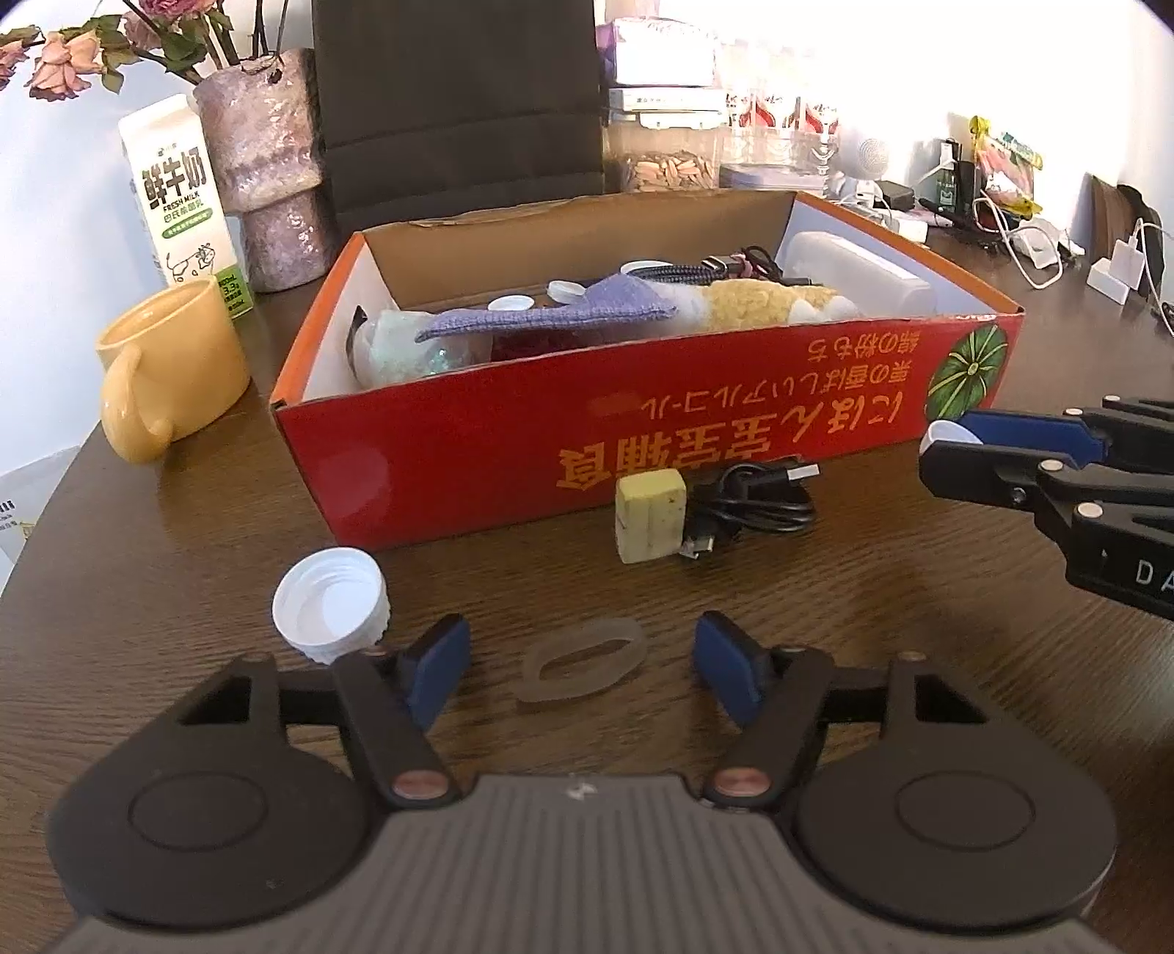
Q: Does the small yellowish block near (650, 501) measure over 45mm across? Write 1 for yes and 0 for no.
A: 0
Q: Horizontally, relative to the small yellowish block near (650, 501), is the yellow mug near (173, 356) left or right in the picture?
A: Left.
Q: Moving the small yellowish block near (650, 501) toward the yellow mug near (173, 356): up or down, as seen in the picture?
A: Up.
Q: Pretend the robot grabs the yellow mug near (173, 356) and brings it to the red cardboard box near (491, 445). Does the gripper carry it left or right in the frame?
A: Right.
